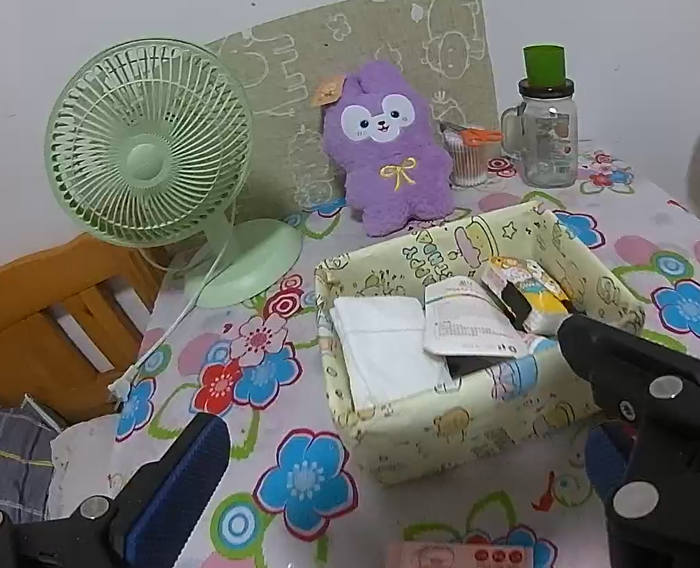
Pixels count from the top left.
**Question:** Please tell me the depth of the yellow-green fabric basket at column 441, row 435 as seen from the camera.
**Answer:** 23.0 cm

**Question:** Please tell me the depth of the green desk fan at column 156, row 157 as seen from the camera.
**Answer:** 35.3 cm

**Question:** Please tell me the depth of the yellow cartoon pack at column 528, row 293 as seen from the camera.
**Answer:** 28.5 cm

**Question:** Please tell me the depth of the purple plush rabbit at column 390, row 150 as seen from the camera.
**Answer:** 49.6 cm

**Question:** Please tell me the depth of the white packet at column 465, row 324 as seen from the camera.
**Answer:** 27.5 cm

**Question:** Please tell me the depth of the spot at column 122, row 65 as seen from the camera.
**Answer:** 31.1 cm

